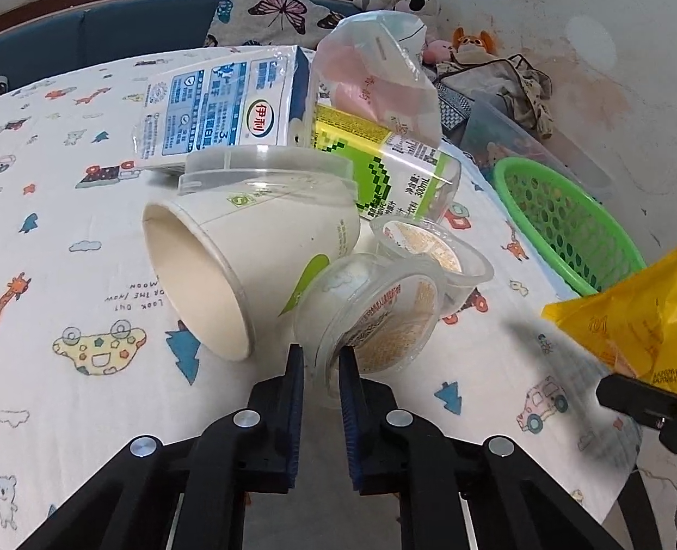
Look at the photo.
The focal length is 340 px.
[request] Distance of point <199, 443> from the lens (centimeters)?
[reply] Roughly 6.6 centimeters from the viewpoint.
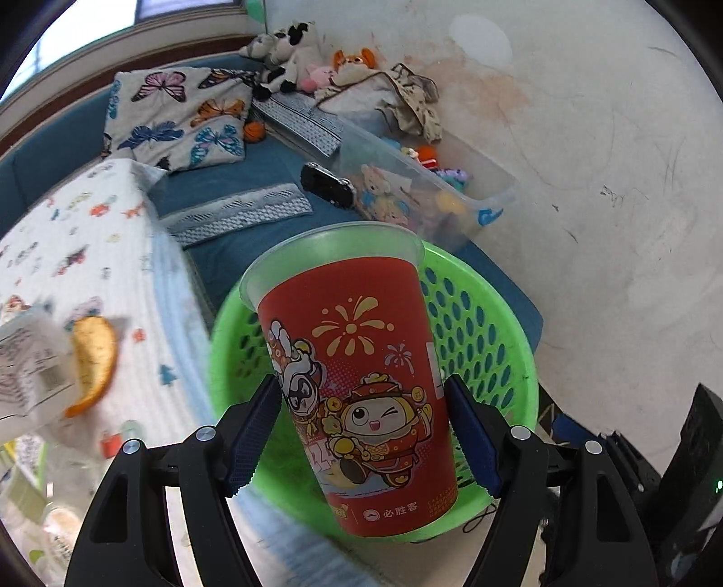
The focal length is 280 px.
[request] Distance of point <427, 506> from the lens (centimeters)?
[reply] Roughly 7.8 centimeters from the viewpoint.
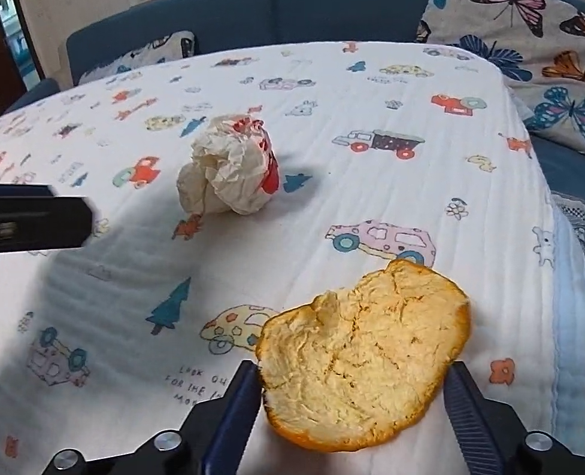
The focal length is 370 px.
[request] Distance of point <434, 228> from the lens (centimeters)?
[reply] Roughly 17.1 centimeters from the viewpoint.
